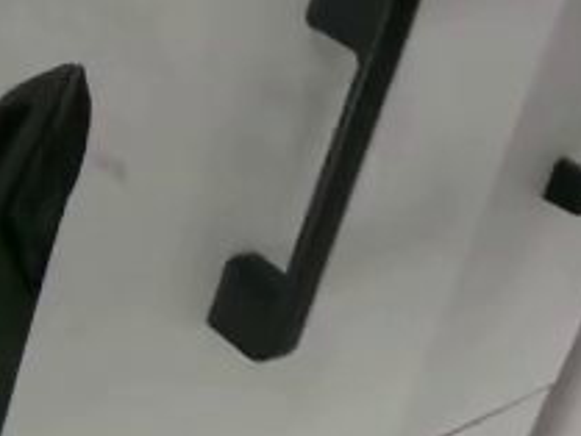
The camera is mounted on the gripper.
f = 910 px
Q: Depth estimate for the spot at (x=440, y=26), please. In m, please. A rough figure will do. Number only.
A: 0.26
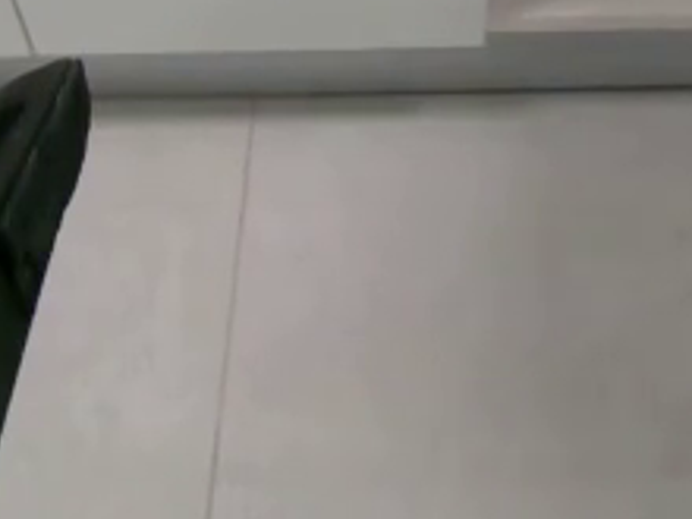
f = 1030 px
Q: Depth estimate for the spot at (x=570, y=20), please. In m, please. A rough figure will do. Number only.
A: 0.81
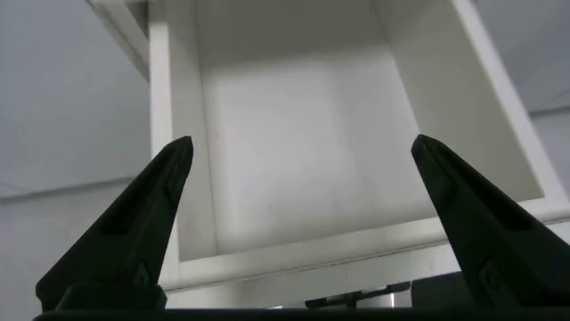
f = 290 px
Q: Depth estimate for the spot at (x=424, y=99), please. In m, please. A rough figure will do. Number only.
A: 0.38
